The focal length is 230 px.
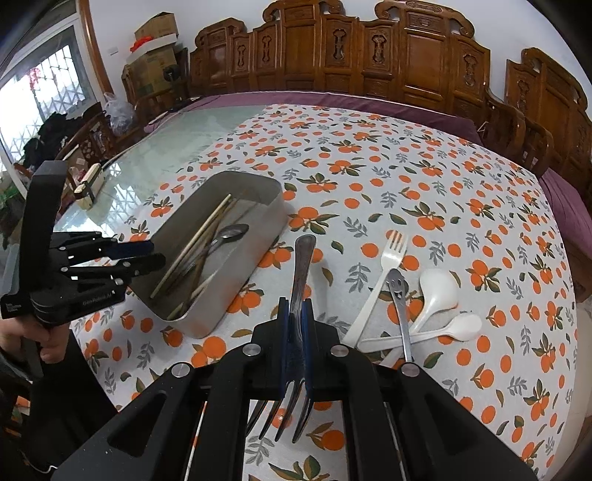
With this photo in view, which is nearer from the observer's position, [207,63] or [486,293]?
[486,293]

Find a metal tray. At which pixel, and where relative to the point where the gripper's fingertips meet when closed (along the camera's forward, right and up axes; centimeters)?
(269, 218), offset (12.9, -2.9, 7.2)

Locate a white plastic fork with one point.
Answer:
(384, 273)

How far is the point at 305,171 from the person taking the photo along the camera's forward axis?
0.371m

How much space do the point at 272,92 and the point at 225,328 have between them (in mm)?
1364

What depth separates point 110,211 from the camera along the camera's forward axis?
1.375 ft

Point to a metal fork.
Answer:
[302,266]

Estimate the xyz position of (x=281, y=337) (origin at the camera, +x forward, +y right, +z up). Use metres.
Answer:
(0.088, -0.005, -0.036)

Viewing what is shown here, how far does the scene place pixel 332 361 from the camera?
0.076 metres

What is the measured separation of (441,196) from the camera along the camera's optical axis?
30.3 cm

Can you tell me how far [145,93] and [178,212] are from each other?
191.4cm

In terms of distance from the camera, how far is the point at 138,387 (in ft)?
0.595

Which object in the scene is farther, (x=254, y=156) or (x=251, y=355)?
(x=254, y=156)

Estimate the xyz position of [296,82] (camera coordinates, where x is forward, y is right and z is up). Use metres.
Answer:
(1.098, 0.012, 1.002)

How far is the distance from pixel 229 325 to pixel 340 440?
0.162 metres

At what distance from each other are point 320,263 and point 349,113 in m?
0.492

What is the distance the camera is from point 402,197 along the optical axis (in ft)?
1.017

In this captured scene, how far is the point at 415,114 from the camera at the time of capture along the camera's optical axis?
77.9 cm

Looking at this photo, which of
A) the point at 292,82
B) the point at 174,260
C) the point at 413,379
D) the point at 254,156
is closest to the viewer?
the point at 413,379

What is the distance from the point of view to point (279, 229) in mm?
288

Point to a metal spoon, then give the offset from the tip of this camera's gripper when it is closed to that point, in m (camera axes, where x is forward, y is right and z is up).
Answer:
[398,296], offset (0.083, 0.104, -0.011)

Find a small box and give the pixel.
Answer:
(88, 184)
